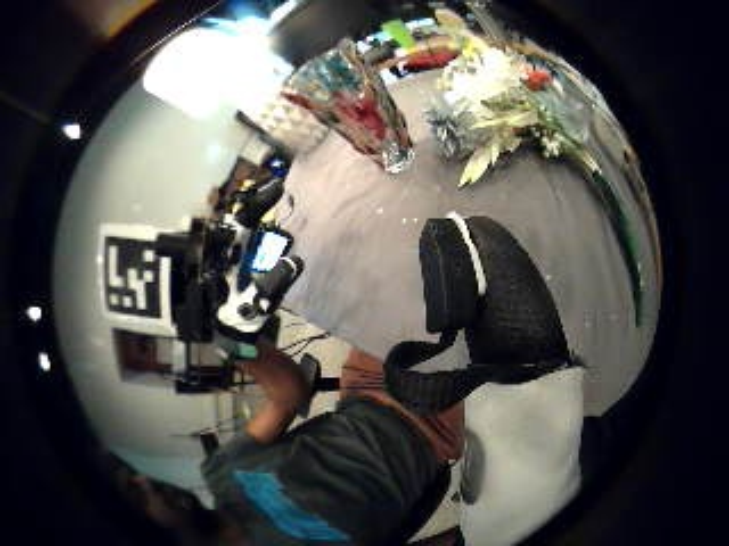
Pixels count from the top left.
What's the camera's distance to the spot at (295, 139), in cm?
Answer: 48.5 cm
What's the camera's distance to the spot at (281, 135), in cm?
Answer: 45.9 cm
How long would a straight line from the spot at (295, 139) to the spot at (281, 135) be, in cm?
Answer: 5.2 cm
